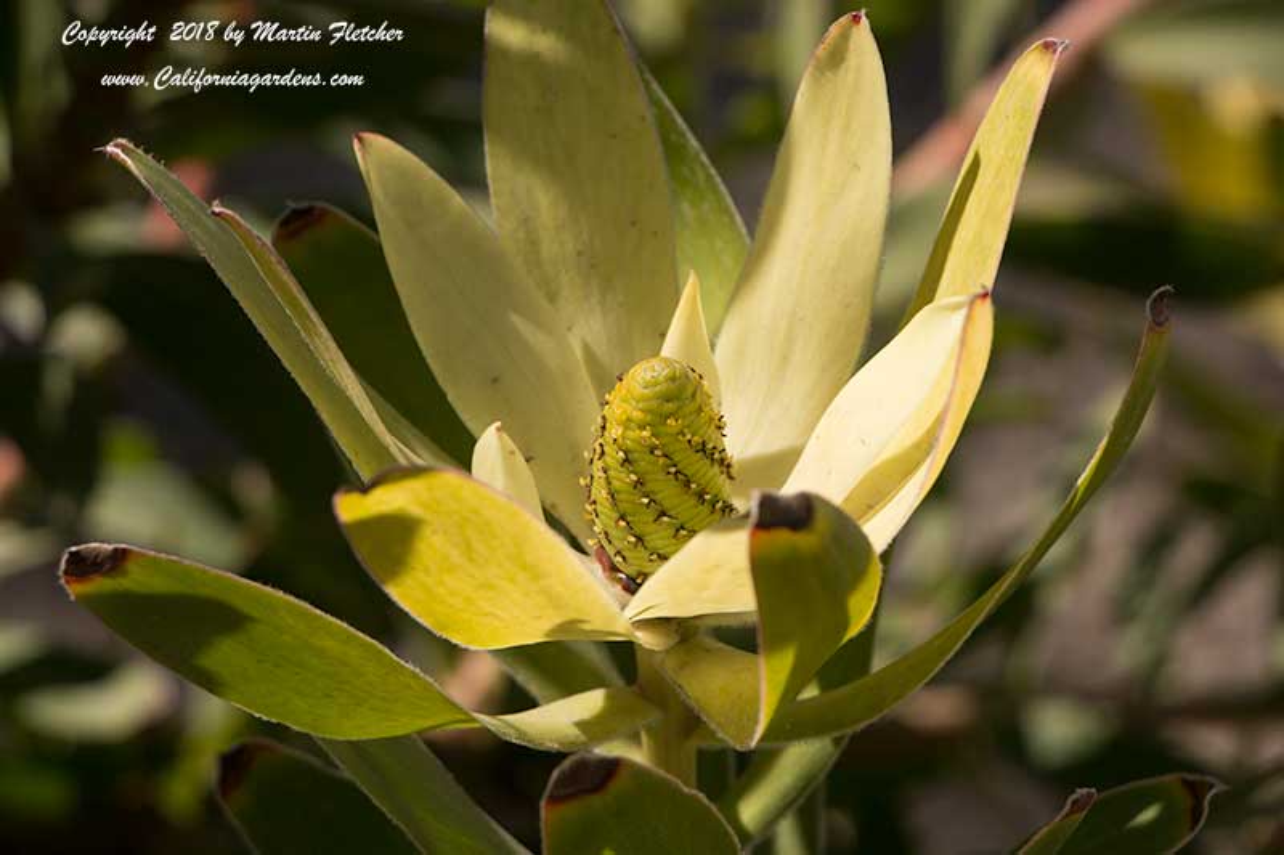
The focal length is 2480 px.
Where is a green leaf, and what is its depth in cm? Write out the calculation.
Location: (302, 655)
Endpoints: (66, 583), (639, 727)
Size in the image = √((639 − 66)² + (727 − 583)²) = 591 px
True size ≈ 7.0 cm
Depth = focal length × true size ÷ size in the image = 2480 × 7.0 ÷ 591 = 29.4 cm
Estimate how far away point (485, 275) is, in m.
0.342
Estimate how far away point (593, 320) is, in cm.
35.1
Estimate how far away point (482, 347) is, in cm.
34.0
